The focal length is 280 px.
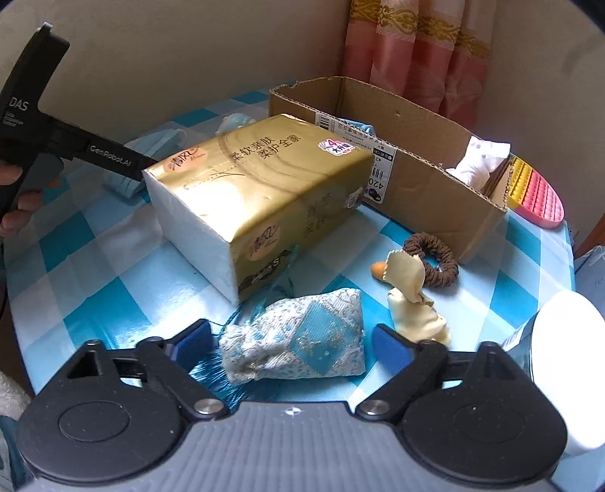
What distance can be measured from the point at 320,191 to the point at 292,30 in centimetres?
45.0

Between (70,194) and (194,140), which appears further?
(194,140)

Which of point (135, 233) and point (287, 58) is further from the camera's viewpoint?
point (287, 58)

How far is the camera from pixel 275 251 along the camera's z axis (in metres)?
0.162

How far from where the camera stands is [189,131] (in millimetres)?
319

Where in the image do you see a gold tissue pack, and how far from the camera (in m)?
(257, 197), 0.144 m

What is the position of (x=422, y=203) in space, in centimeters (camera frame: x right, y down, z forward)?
(9.8, -4.4, 19.7)

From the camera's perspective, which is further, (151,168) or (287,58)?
(287,58)

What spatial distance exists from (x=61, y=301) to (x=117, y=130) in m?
0.252

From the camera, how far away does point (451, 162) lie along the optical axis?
0.271 metres

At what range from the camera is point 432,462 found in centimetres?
3.6

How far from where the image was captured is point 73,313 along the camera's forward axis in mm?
152

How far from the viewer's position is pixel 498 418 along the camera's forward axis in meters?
0.043

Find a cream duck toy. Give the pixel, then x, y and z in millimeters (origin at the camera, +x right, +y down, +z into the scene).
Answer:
(410, 295), at (63, 19, 143)

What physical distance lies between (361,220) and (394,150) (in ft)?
0.214

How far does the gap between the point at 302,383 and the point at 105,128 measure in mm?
369

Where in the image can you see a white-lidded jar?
(567, 359)

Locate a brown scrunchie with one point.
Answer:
[434, 257]

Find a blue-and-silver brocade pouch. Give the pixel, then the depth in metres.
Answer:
(302,346), 0.118 metres

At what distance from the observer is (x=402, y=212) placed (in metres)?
0.218

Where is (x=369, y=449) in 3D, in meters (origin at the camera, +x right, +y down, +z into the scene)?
(0.014, 0.036, 0.044)

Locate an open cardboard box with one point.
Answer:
[420, 181]

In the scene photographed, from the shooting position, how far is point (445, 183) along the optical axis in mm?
173
